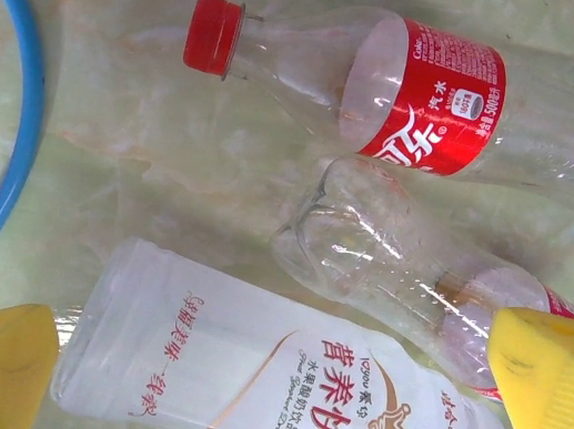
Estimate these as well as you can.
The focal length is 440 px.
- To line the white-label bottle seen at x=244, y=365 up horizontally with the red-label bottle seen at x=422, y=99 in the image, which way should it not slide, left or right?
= left
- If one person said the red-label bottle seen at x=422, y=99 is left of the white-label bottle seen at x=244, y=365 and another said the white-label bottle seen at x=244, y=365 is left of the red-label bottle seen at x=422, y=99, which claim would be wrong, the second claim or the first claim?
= the first claim
